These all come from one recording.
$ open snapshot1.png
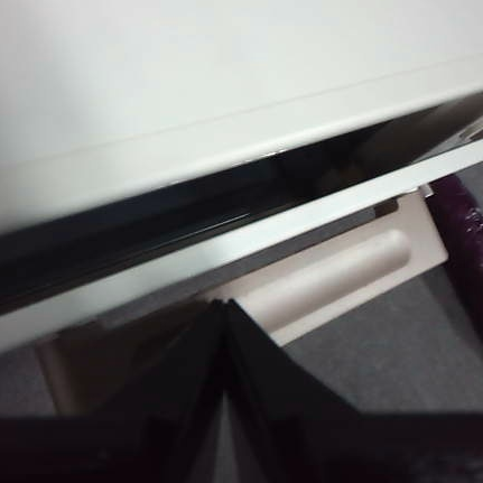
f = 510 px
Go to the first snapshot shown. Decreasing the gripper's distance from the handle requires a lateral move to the right.
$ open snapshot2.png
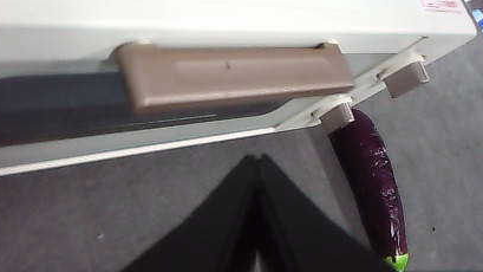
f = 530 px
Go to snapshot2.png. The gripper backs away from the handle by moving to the right.
